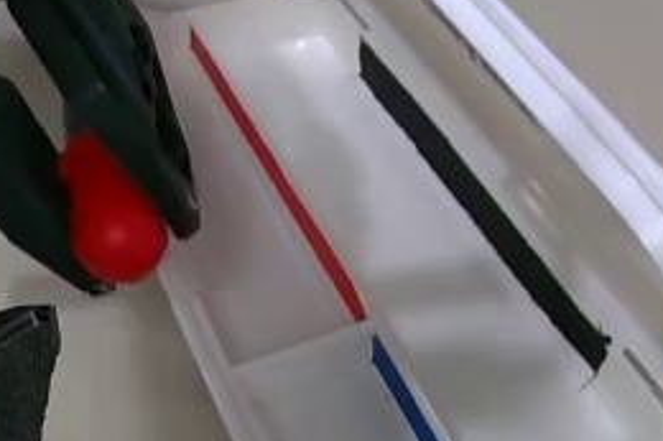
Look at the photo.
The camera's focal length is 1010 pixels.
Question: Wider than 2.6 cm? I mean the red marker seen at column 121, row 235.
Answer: No

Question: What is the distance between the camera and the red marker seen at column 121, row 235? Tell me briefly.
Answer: Roughly 18.7 cm.

